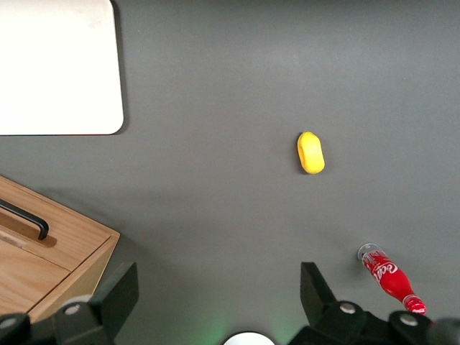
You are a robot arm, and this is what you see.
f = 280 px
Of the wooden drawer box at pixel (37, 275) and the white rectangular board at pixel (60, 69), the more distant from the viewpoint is the white rectangular board.
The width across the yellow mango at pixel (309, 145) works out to 0.042 meters.
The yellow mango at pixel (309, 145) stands 0.053 meters high.
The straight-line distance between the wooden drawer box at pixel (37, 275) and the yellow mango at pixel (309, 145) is 0.510 meters.
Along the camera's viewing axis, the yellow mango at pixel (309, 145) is 0.530 meters out.
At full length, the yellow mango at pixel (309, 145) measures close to 0.081 meters.
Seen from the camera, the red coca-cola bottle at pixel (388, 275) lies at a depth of 0.520 meters.
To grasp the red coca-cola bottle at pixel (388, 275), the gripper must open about 0.050 meters.
